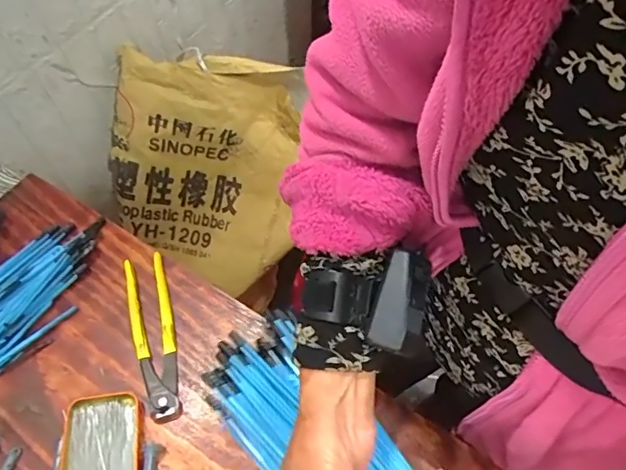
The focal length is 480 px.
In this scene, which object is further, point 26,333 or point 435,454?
point 26,333

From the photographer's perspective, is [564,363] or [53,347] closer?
[564,363]

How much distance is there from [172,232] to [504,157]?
1.08 metres

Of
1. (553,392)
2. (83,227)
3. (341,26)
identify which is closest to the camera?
(341,26)

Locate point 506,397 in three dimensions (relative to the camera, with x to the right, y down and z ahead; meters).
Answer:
(0.147, 0.124, 0.368)

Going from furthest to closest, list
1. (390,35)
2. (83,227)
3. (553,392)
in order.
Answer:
(83,227)
(553,392)
(390,35)

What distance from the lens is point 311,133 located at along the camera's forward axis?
34.9cm

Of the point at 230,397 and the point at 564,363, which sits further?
the point at 230,397

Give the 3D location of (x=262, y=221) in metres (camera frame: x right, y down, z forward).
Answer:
(-0.126, -0.034, 1.203)

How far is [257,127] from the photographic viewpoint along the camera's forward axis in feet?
3.75

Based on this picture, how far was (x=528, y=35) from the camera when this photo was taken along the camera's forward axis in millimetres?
181

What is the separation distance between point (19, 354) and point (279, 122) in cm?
73.4

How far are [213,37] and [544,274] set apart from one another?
1.39 meters

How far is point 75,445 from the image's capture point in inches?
20.78

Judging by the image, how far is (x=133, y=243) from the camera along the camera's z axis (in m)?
0.67

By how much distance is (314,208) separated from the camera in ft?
1.10

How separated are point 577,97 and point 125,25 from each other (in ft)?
3.75

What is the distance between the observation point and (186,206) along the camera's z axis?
3.940 ft

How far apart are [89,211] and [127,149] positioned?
0.47m

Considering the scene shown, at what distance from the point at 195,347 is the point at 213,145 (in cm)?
65.5

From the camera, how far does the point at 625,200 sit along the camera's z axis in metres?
0.20

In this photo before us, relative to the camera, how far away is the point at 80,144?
113.2cm

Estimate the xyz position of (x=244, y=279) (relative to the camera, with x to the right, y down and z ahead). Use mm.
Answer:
(-170, 112, 1200)
